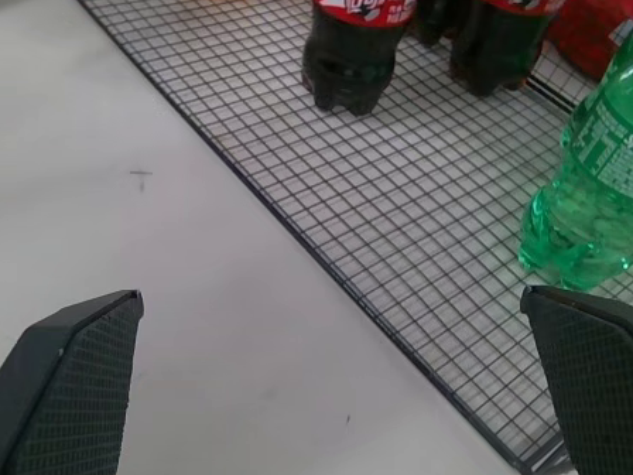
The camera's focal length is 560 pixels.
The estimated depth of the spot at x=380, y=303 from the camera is 0.284 m.
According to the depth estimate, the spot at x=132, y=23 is 0.403 m from the camera.
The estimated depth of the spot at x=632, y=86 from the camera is 0.248 m.
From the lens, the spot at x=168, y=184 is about 0.308 m away.
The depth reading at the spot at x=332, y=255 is 0.299 m.
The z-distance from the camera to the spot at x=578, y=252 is 0.291 m.
